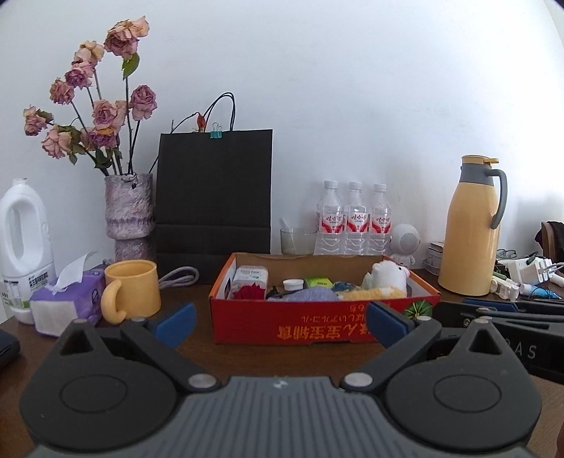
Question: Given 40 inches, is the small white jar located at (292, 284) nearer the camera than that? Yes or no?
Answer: yes

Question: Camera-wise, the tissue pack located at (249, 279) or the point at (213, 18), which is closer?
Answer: the tissue pack located at (249, 279)

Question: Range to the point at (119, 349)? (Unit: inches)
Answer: 3.0 inches

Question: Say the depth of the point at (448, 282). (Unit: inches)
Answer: 20.5 inches

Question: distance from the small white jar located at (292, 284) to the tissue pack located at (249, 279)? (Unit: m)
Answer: 0.095 meters

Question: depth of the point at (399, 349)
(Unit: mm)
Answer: 71 millimeters

